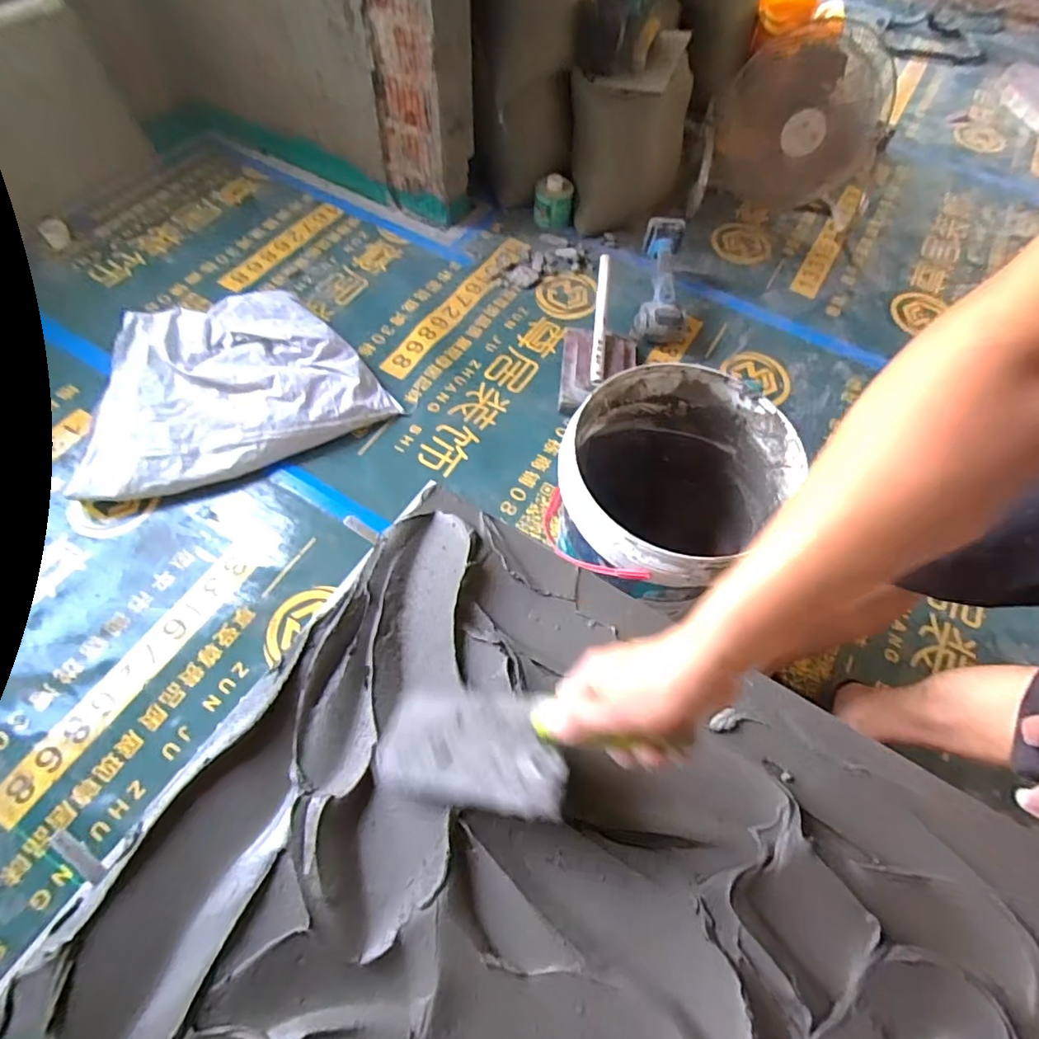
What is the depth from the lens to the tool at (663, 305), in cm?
129.5
